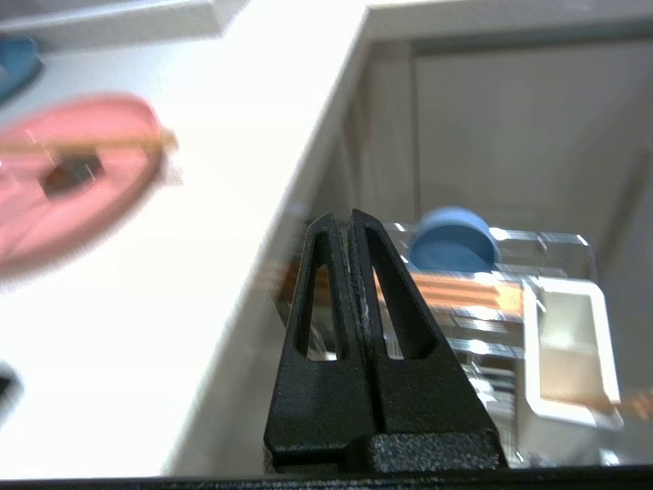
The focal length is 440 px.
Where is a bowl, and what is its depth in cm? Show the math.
Location: (454, 241)
Edge pixels: (411, 237), (496, 242)
Apparent size = sqrt((496 - 411)^2 + (242 - 237)^2) = 85 px
True size ≈ 10.1 cm
Depth = focal length * true size / apparent size = 440 * 10.1 / 85 = 52.3 cm
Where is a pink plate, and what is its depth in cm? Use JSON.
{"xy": [32, 180], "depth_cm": 34.8}
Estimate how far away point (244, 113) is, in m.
0.360
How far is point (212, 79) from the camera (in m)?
0.424
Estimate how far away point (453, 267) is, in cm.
55.7
